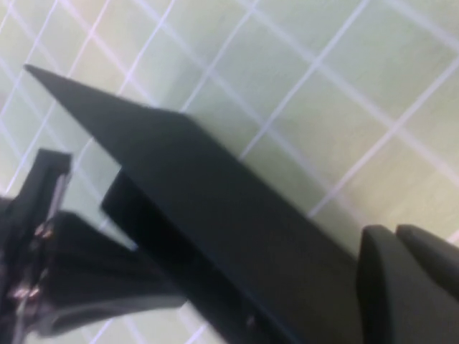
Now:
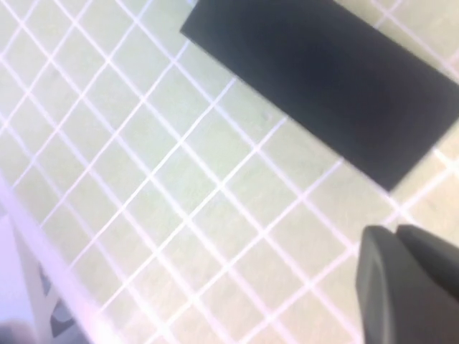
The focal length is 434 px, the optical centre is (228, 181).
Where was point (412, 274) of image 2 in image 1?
on the gripper
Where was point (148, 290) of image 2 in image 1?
out of view
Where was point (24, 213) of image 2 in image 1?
out of view
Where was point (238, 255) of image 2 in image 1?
out of view
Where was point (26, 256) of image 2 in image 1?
out of view
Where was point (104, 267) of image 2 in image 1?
out of view
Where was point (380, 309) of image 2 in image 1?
on the gripper
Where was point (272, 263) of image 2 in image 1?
out of view
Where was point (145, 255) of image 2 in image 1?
out of view
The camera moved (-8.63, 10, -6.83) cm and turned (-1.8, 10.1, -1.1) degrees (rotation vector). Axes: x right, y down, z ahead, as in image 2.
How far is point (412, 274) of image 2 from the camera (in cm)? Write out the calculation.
In image 1: it moves with the camera, so can't triangulate
Depth by eye ≈ 8.1 cm
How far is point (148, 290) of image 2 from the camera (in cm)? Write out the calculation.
In image 1: out of view, so can't triangulate
Depth by eye ≈ 36.4 cm
